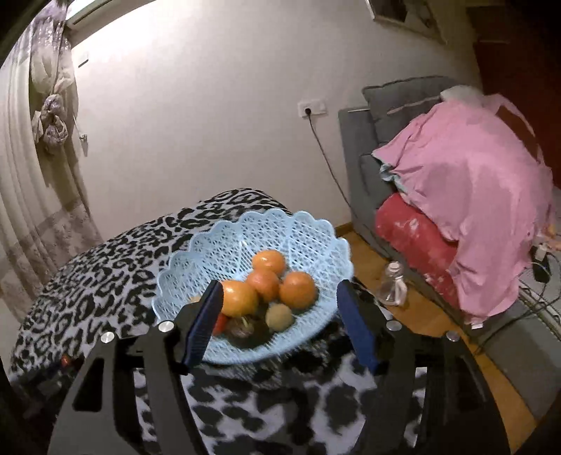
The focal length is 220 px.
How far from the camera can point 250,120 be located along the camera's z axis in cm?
108.7

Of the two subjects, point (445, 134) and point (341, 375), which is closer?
point (341, 375)

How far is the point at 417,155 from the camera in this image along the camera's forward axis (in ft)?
2.912

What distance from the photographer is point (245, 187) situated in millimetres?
1234

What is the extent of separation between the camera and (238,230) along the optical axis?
0.308 m

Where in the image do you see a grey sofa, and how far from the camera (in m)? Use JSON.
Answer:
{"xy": [357, 174], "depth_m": 1.261}

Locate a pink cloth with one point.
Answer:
(473, 195)

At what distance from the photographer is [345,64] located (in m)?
1.049

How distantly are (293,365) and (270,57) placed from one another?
4.441 feet

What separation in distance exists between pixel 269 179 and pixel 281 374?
1176 millimetres

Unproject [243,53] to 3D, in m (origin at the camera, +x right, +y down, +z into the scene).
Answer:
(-0.194, -0.988, 0.897)

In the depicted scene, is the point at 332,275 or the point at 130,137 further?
the point at 130,137

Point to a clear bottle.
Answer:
(391, 284)

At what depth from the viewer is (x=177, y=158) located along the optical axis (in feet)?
3.488

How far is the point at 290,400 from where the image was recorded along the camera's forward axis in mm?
135

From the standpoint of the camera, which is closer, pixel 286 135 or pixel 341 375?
pixel 341 375

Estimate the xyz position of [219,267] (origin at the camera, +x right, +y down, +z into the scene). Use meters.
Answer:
(-0.081, 0.052, 0.288)

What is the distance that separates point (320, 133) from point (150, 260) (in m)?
1.190

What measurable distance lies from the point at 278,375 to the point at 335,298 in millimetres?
88

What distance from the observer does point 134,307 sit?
258 mm

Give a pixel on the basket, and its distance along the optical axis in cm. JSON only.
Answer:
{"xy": [217, 245], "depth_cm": 29.9}

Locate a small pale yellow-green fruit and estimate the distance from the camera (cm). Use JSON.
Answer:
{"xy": [278, 316], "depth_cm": 19.5}
